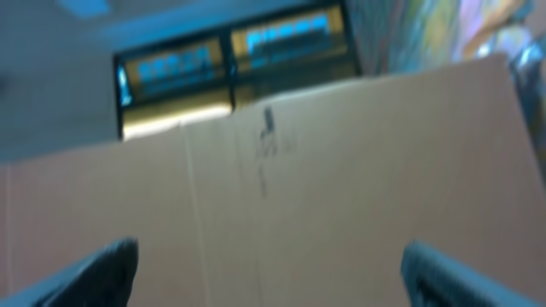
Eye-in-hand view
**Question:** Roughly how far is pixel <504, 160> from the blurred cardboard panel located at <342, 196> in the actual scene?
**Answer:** 34.6 cm

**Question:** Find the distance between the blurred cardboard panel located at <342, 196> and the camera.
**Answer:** 64.8 cm

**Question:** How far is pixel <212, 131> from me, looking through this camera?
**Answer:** 74.1 cm

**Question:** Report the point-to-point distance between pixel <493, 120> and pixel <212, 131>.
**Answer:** 65.4 cm

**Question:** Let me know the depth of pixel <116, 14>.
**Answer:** 271.7 cm

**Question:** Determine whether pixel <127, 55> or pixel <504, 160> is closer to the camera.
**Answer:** Pixel <504, 160>

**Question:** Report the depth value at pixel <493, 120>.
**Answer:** 59.4 cm

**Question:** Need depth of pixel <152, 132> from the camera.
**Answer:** 78.3 cm

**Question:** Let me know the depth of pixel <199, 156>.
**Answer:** 74.0 cm

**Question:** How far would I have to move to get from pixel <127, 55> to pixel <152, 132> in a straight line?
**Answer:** 259.1 cm

